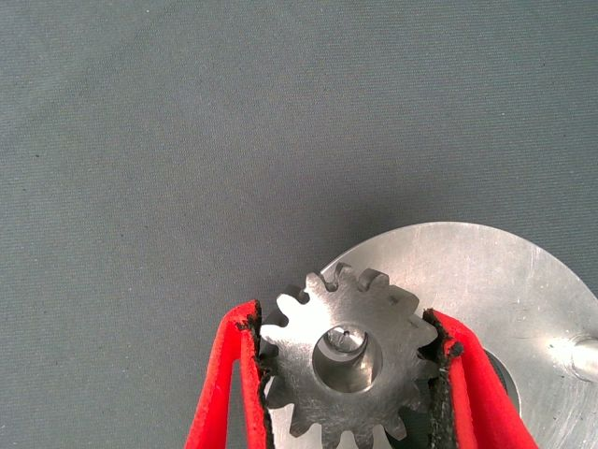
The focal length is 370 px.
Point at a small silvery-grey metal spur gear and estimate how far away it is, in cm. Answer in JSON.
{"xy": [349, 365], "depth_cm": 8.5}
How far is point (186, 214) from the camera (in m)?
0.136
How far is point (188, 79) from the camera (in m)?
0.138
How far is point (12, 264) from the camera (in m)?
0.134
